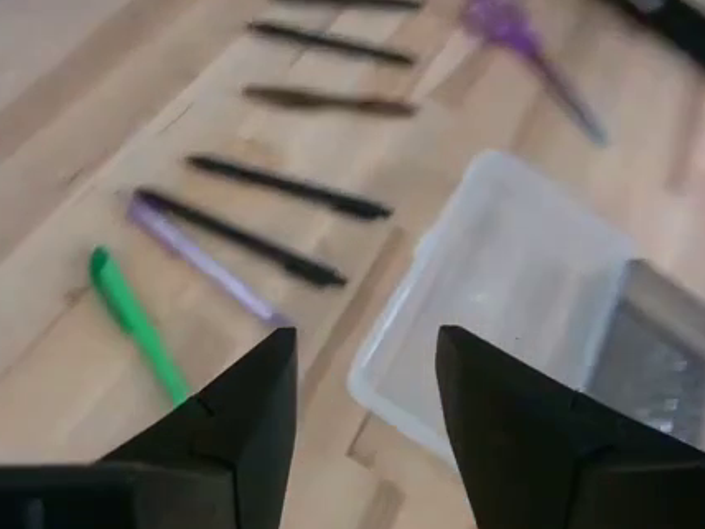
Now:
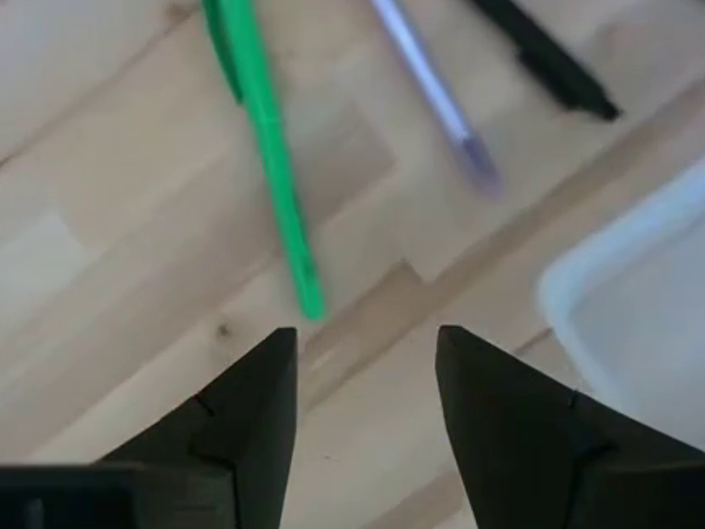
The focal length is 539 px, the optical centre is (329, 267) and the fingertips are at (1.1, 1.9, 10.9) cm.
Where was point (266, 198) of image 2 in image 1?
[159, 389]
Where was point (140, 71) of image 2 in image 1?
[54, 334]
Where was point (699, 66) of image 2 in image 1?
[374, 250]
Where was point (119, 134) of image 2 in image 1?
[44, 378]
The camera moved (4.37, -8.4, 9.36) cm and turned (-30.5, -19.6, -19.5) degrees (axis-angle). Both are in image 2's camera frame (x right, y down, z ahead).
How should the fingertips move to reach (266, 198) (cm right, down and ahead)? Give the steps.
Match in image 1: (159, 389)
Lens distortion: small
Without the rotation = (159, 389) rotated by (30.5, 19.6, 19.5) degrees = (366, 66)
Disparity in y = 66 − 198 = -132 px
Pixels from centre = 66 − 267 = -201 px
Depth = (focal length × move down − pixels from centre × move ahead) ÷ disparity = (539 × (-8.4) − (-201) × 9.36) ÷ (-132) = (-4527.6 − (-1881.36)) ÷ (-132) = -2646.24 ÷ (-132) = 20.0 cm
Right of the camera = (x − centre x) × depth ÷ focal length = (266 − 329) × 20.0 ÷ 539 = -2.3 cm
Down from the camera = (y − centre y) × depth ÷ focal length = (198 − 267) × 20.0 ÷ 539 = -2.6 cm
From the fingertips = (right, down, depth) − fingertips = (-2.3, -2.6, 20.0) − (1.1, 1.9, 10.9) = (-3.4, -4.5, 9.1) cm
Would the fingertips close on that exact spot? no
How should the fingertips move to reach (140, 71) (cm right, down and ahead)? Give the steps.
Match in image 1: (54, 334)
Lens distortion: small
Without the rotation = (54, 334) rotated by (30.5, 19.6, 19.5) degrees = (285, -24)
Disparity in x = 285 − 140 = 145 px
Pixels from centre = 285 − 329 = -44 px
Depth = (focal length × move right − pixels from centre × move ahead) ÷ disparity = (539 × 4.37 − (-44) × 9.36) ÷ 145 = (2355.43 − (-411.84)) ÷ 145 = 2767.27 ÷ 145 = 19.1 cm
Right of the camera = (x − centre x) × depth ÷ focal length = (140 − 329) × 19.1 ÷ 539 = -6.7 cm
Down from the camera = (y − centre y) × depth ÷ focal length = (71 − 267) × 19.1 ÷ 539 = -6.9 cm
From the fingertips = (right, down, depth) − fingertips = (-6.7, -6.9, 19.1) − (1.1, 1.9, 10.9) = (-7.8, -8.8, 8.2) cm
Would the fingertips close on that exact spot? no
